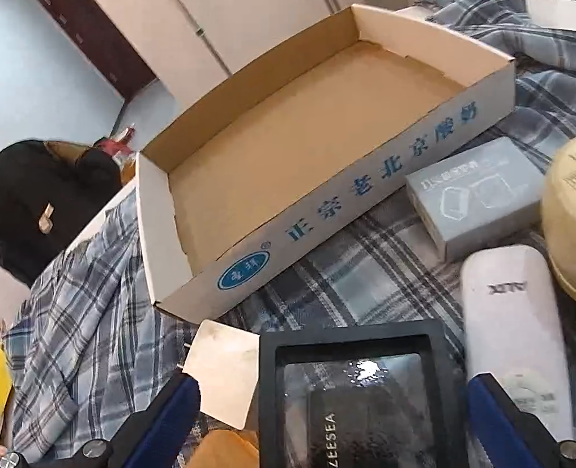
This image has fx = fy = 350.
For this image, is the camera closer to the spot at pixel (427, 445) or not, when compared with the spot at pixel (154, 284)? Reply YES or NO.
YES
The spot at pixel (179, 149) vs the spot at pixel (402, 94), which is nearer the lens?
the spot at pixel (402, 94)
Work out how far the spot at pixel (338, 365) is from the camera's viewpoint. Roughly is fine.
0.12 m
which one closer to camera, the spot at pixel (574, 242) or the spot at pixel (256, 340)?
the spot at pixel (574, 242)
How far off is the spot at pixel (179, 149) from the spot at pixel (154, 284)? Roughly is fine.
0.17 m
